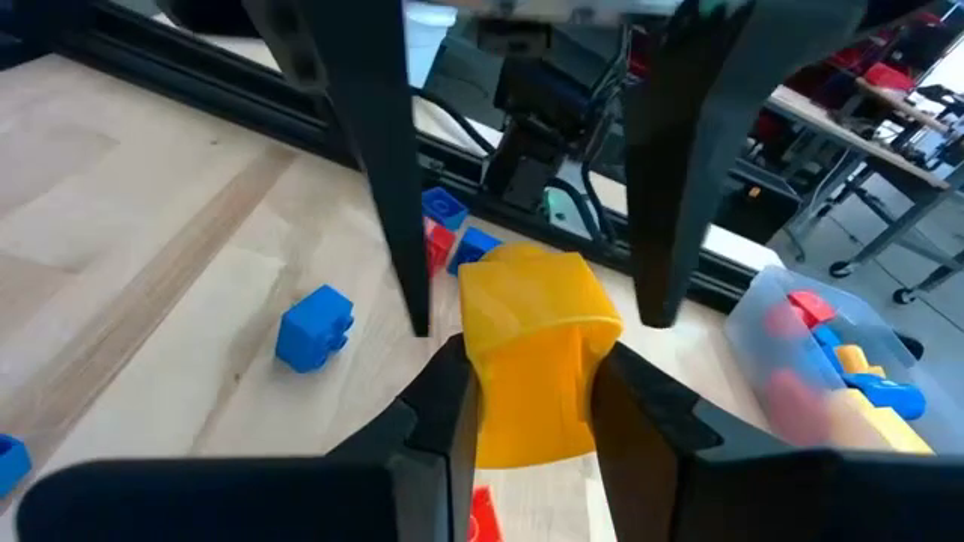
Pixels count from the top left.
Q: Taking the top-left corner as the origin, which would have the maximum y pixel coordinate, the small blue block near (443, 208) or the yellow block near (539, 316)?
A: The yellow block.
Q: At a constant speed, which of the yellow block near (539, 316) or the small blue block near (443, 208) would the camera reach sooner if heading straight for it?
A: The yellow block.
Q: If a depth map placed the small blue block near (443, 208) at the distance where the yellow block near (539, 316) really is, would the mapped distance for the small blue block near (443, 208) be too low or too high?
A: Too low.
